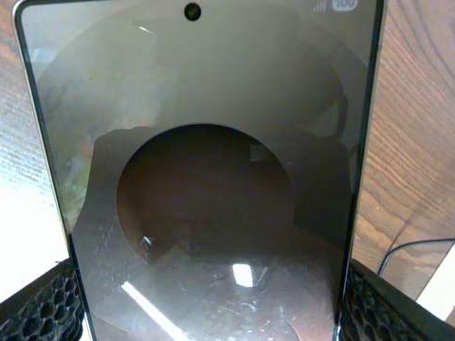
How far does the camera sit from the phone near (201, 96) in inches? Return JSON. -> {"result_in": 2.8}
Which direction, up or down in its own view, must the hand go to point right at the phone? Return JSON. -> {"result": "up"}
